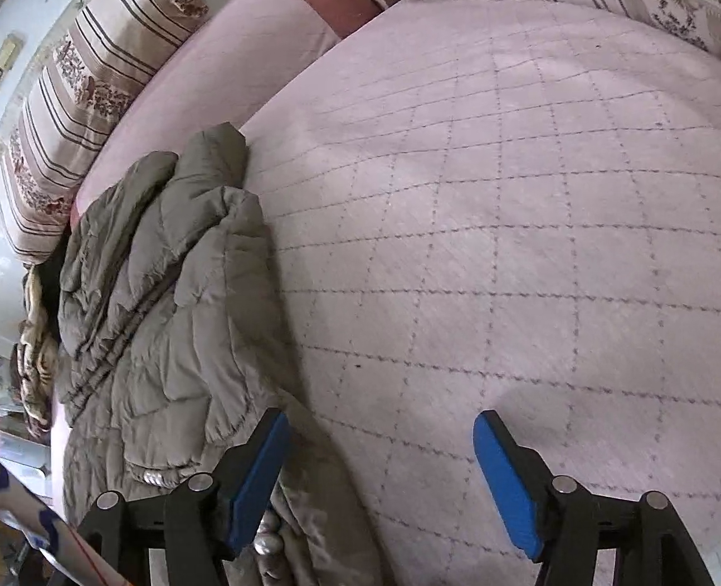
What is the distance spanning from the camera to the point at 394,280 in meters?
0.177

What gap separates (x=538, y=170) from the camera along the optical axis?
0.504 ft

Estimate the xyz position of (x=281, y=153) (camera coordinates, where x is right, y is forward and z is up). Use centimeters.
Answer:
(-8.6, 33.9, 15.0)

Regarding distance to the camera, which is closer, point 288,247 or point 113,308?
point 288,247

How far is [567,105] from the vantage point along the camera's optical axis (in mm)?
160

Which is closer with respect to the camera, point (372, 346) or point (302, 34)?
point (372, 346)

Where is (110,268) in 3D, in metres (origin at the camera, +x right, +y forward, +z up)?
(-0.277, 0.306, 0.034)

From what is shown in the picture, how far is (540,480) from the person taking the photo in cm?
6.7

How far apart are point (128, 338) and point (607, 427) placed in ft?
1.398

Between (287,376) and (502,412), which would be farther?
(287,376)

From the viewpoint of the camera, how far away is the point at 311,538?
10.0cm

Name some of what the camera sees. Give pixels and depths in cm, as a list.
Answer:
- diamond grid [552, 252]: 13.2 cm

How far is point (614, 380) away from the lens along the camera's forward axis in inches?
3.77

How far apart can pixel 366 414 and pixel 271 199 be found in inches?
8.80

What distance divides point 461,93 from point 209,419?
278 millimetres

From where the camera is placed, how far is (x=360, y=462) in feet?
0.469

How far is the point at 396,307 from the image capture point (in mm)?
168

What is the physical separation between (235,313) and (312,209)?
0.113 metres
